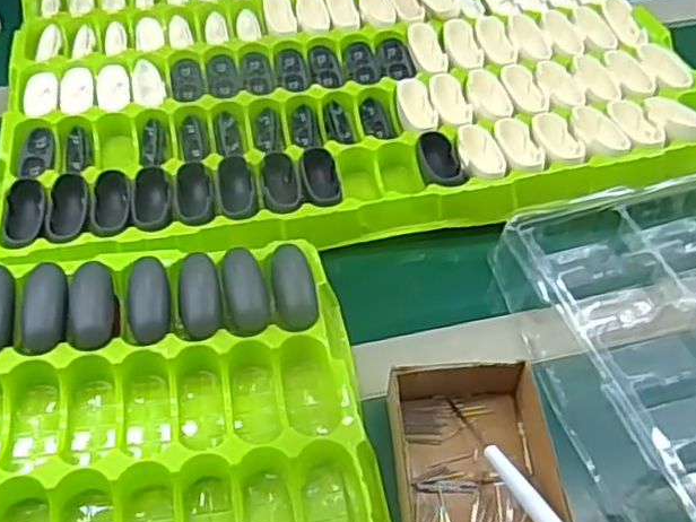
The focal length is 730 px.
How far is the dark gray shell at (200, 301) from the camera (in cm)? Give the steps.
Edge pixels: (196, 253), (202, 340)
Actual size ≈ 5.5 cm
Size in the image = √((202 - 196)² + (340 - 253)²) = 87 px
Distance from the camera = focal length × actual size / size in the image = 730 × 5.5 / 87 = 46.1 cm
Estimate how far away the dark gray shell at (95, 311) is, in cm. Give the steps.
Edge pixels: (95, 262), (90, 350)
Actual size ≈ 5.5 cm
Size in the image = √((95 - 90)² + (350 - 262)²) = 88 px
Distance from the camera = focal length × actual size / size in the image = 730 × 5.5 / 88 = 45.6 cm
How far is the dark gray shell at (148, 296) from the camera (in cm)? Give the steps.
Edge pixels: (146, 257), (149, 345)
Actual size ≈ 5.4 cm
Size in the image = √((149 - 146)² + (345 - 257)²) = 88 px
Distance from the camera = focal length × actual size / size in the image = 730 × 5.4 / 88 = 44.8 cm
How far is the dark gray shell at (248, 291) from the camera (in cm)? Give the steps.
Edge pixels: (238, 248), (252, 335)
Actual size ≈ 5.6 cm
Size in the image = √((252 - 238)² + (335 - 248)²) = 88 px
Distance from the camera = focal length × actual size / size in the image = 730 × 5.6 / 88 = 46.5 cm
